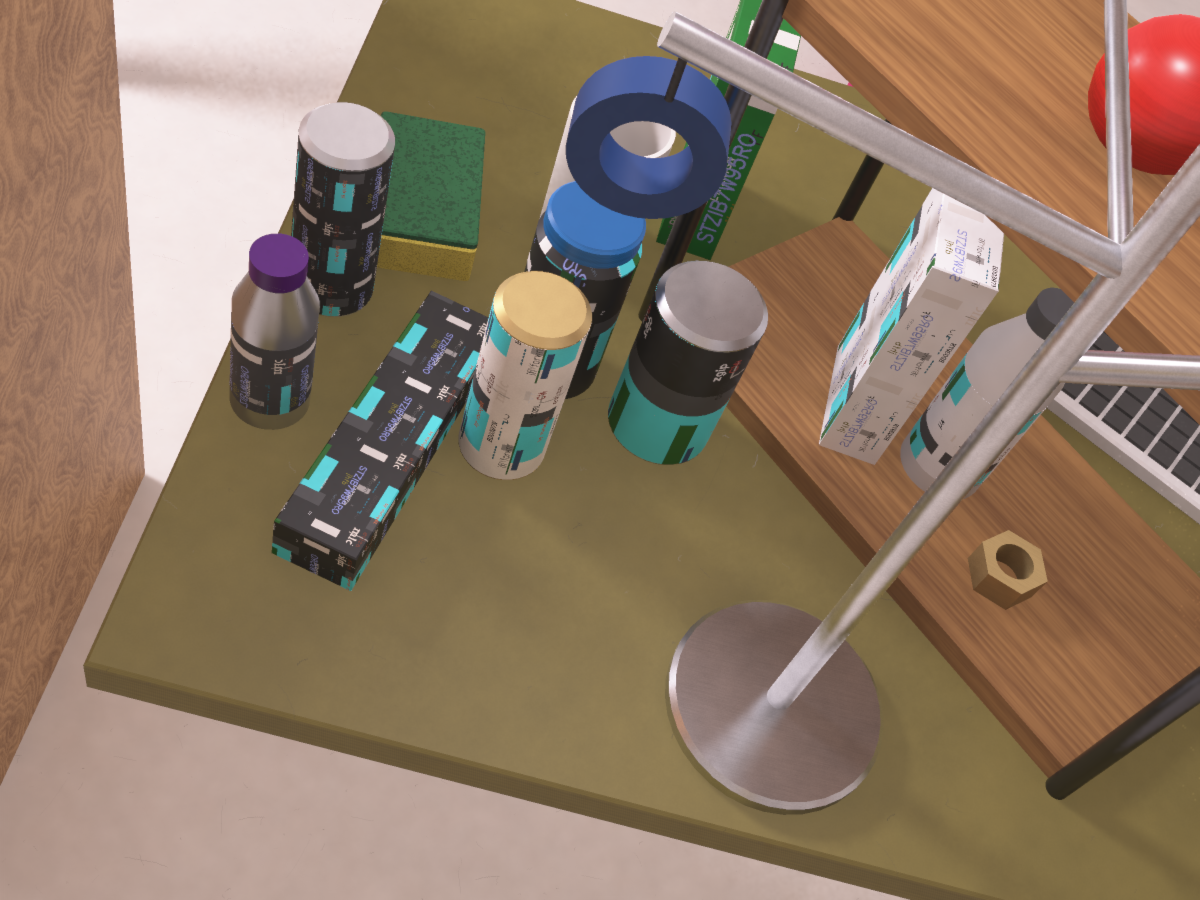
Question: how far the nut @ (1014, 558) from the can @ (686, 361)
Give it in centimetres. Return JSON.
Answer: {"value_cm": 24.7}

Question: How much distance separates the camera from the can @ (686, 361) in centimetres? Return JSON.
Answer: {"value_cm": 75.6}

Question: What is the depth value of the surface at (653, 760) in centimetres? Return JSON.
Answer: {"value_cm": 72.8}

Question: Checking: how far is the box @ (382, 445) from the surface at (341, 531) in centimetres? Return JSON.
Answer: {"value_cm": 6.1}

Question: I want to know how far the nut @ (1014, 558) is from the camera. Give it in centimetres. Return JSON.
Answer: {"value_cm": 82.9}

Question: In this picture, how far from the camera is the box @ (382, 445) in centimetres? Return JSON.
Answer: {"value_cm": 75.8}

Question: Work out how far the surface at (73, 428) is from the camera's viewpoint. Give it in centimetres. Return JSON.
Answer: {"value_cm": 140.9}

